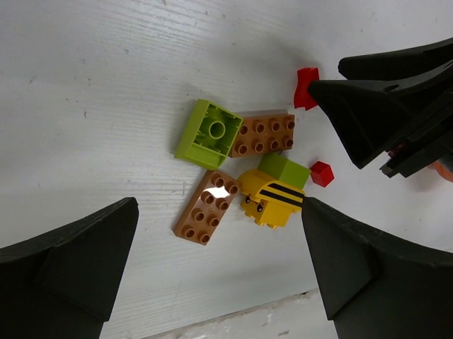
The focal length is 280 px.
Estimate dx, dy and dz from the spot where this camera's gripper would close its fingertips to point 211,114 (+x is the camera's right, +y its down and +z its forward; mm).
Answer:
(-6, -59, 51)

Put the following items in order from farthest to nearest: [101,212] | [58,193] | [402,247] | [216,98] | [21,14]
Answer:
[216,98]
[58,193]
[21,14]
[101,212]
[402,247]

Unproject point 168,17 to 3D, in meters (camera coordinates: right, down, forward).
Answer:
(-0.039, -0.102, 0.178)

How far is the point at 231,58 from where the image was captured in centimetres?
20.8

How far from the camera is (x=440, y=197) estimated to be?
465 mm

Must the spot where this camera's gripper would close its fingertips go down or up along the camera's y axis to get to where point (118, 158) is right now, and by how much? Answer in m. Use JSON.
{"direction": "up", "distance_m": 0.027}

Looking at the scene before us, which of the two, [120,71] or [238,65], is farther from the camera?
[238,65]

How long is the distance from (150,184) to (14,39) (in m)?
0.115

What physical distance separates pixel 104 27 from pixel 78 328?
6.24 inches

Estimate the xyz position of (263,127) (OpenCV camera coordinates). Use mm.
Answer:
(29, -38, 228)

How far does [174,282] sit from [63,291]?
0.174 m

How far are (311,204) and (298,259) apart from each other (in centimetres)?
21.6

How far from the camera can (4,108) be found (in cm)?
15.3

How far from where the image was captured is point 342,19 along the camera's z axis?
0.811 feet

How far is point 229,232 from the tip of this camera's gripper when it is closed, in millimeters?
119

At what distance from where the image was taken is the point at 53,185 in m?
0.177

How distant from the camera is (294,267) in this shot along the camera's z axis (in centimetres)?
32.9

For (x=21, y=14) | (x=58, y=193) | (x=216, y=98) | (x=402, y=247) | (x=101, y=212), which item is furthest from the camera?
(x=216, y=98)

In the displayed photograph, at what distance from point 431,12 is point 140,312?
431 millimetres

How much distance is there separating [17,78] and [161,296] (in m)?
0.197

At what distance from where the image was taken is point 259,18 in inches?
8.24

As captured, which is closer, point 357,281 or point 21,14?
point 357,281

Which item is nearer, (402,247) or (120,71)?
(402,247)

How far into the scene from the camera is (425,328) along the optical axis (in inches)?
2.40

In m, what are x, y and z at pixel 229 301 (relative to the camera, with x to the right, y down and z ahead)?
(0.001, 0.136, 0.292)

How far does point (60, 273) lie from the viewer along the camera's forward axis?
0.085 meters

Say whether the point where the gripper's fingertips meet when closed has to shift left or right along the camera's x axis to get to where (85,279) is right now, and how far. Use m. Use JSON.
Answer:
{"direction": "left", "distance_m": 0.045}
